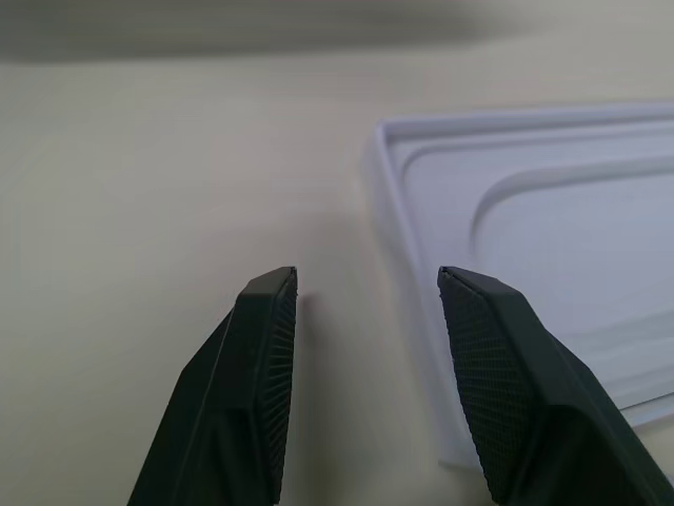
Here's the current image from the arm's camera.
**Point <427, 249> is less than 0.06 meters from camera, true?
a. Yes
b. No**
b.

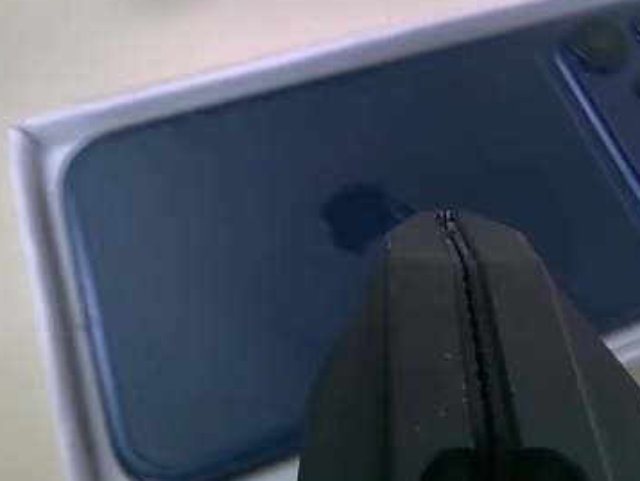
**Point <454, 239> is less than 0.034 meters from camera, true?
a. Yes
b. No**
b.

